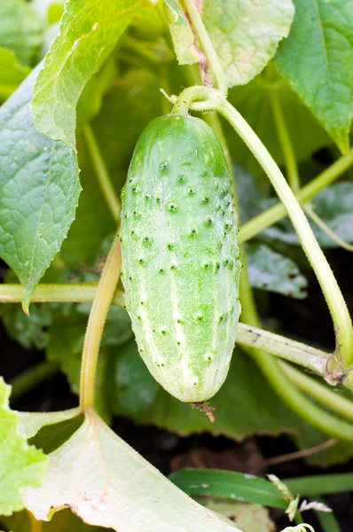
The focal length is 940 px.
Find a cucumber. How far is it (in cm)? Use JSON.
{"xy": [181, 255], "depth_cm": 33.6}
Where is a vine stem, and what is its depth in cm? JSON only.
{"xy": [98, 324], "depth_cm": 37.9}
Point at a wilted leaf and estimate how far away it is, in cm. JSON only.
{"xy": [274, 271], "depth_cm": 46.0}
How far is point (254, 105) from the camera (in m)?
0.508
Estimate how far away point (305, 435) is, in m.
0.498
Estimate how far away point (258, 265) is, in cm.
46.5
